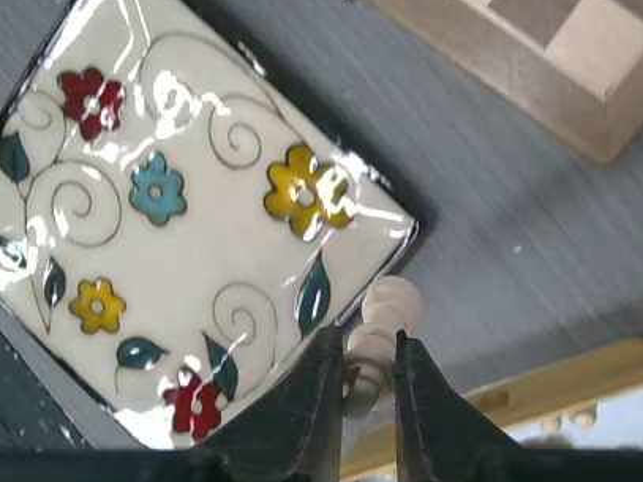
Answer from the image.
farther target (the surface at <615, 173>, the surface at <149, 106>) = The surface at <149, 106>
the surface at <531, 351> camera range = 0.301 m
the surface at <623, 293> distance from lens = 0.282 m
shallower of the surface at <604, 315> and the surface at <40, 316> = The surface at <604, 315>
